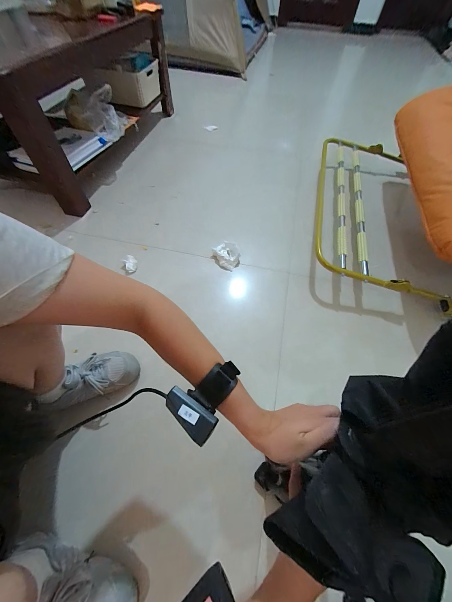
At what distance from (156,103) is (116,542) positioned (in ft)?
5.72

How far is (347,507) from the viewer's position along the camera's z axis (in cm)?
19.2

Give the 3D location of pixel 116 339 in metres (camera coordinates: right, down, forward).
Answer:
(-0.310, 0.109, 0.651)

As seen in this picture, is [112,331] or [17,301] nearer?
[17,301]

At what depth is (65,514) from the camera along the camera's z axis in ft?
1.39

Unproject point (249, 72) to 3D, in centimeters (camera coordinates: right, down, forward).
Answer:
(19.0, -184.9, 187.0)

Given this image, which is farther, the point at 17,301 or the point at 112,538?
the point at 112,538

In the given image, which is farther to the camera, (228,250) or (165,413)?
(228,250)

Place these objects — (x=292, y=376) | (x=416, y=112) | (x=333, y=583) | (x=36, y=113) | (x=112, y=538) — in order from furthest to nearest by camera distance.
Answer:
1. (x=416, y=112)
2. (x=36, y=113)
3. (x=292, y=376)
4. (x=112, y=538)
5. (x=333, y=583)

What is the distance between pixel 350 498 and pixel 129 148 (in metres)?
1.28

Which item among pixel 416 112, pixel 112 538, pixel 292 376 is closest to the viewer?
pixel 112 538

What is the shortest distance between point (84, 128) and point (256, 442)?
1.28 meters

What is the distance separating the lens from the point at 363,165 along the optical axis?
1115 millimetres

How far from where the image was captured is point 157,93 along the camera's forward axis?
117.8 centimetres

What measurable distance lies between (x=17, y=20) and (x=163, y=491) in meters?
1.94

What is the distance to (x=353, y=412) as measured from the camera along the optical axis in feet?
0.74

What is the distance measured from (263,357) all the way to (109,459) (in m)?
0.42

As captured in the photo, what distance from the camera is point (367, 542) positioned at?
179 mm

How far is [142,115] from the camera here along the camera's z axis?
1.07 m

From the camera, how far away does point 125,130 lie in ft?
3.44

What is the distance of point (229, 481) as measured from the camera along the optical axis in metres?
0.49

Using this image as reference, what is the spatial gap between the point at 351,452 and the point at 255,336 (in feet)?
1.50

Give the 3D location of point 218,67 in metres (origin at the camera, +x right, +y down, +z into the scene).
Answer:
(-0.051, -1.604, 1.590)
